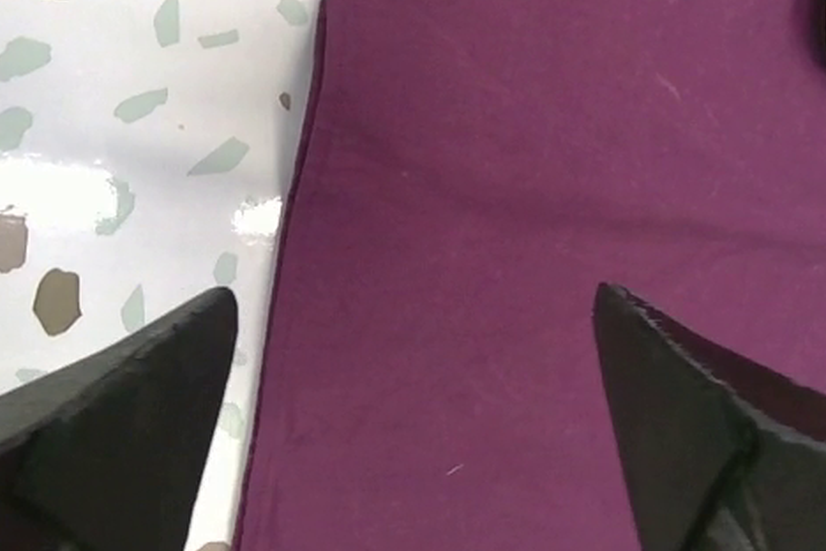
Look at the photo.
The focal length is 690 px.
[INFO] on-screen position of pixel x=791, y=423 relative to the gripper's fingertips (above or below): Below
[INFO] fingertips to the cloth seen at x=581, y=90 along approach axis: 9.5 cm
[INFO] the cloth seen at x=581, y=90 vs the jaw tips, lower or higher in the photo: Higher
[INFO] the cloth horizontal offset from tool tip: Right: 5.1 cm
